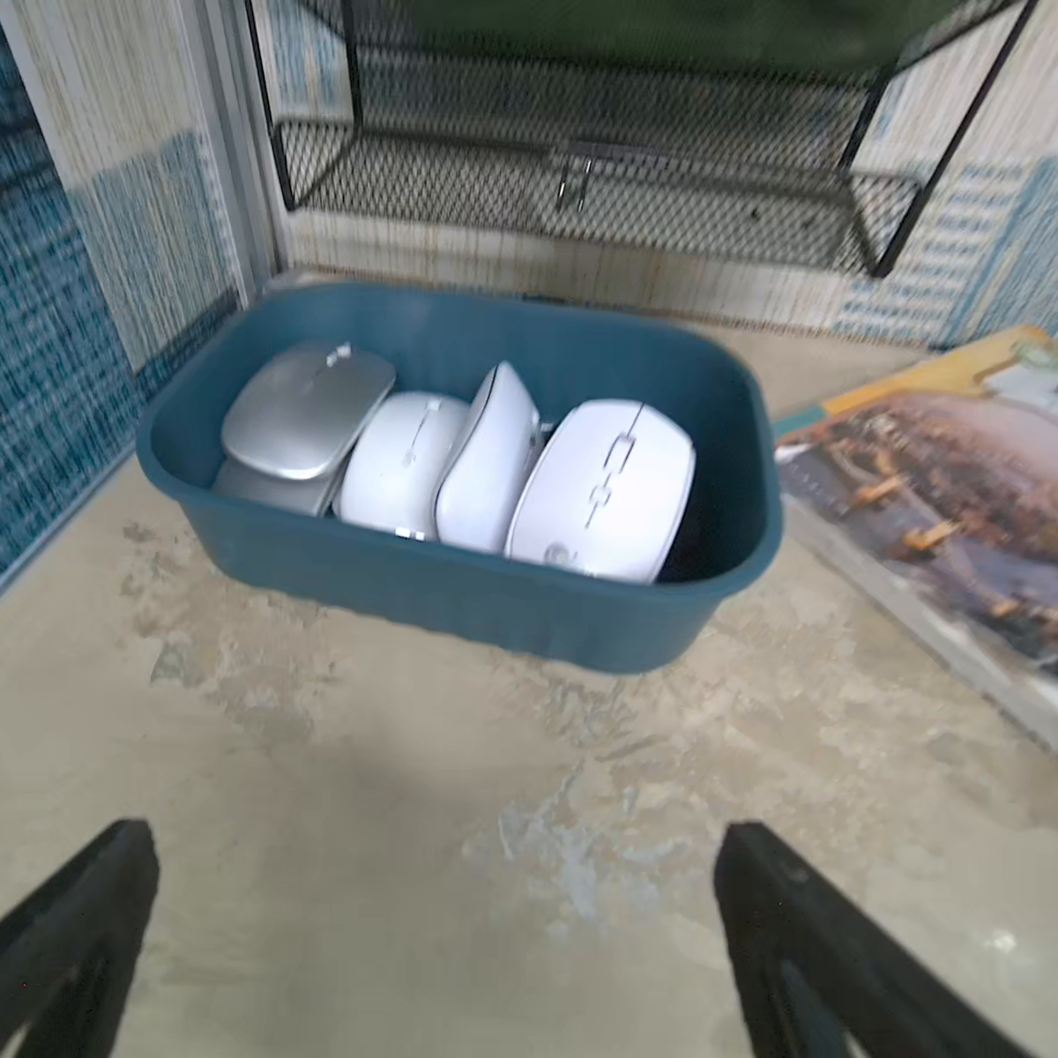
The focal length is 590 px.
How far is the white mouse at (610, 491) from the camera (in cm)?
22.0
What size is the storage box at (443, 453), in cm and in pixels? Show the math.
Actual size ≈ 23.8 cm
Edge pixels: (164, 389), (780, 531)
Apparent size = √((780 − 164)² + (531 − 389)²) = 632 px
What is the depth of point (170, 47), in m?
0.378
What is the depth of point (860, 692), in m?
0.222
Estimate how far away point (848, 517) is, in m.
0.262
